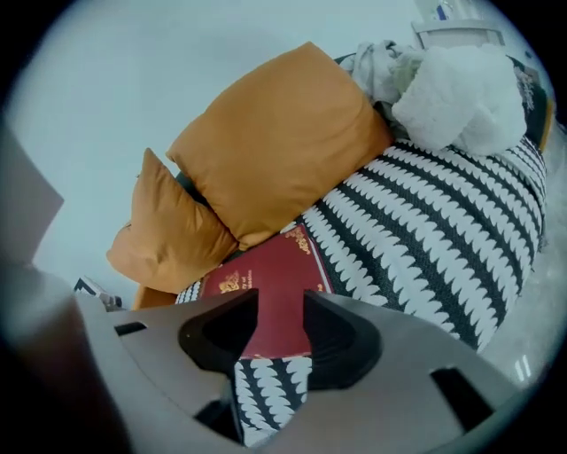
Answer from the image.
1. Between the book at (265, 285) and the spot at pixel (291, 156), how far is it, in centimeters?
24.2 centimeters.
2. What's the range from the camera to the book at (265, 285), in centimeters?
18.4 centimeters.
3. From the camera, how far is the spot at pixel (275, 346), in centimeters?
12.7 centimeters.
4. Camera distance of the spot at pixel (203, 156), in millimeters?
247 millimeters.
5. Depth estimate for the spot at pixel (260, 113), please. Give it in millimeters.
226 millimeters.
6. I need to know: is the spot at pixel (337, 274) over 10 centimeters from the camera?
Yep.
